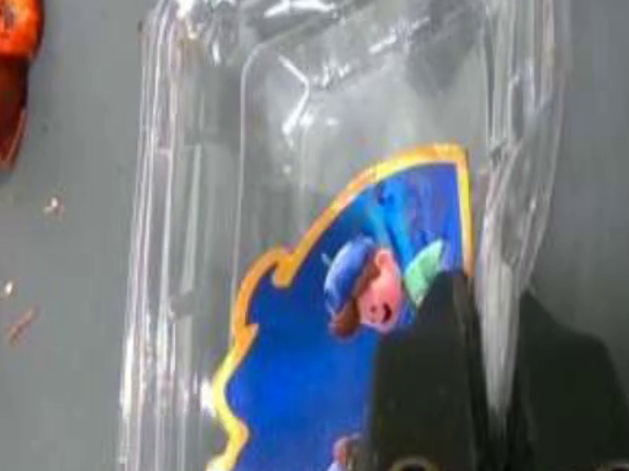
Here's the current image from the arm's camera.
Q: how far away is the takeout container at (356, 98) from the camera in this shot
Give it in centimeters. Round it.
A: 17 centimeters
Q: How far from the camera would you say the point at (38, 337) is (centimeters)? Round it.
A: 24 centimeters
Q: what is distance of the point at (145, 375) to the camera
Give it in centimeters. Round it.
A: 20 centimeters
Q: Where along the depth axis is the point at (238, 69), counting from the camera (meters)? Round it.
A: 0.20 meters
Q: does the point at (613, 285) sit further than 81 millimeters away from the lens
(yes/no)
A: yes
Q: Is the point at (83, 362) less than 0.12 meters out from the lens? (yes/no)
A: no
